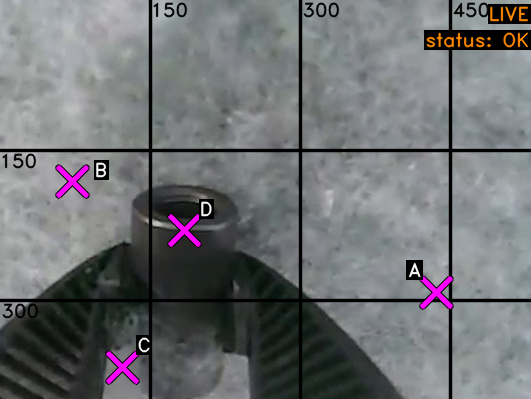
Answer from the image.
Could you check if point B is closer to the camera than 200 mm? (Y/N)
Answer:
Y.
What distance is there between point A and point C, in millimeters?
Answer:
65
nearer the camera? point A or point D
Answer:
point D
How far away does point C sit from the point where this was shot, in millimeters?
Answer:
133
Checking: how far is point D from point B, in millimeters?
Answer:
28
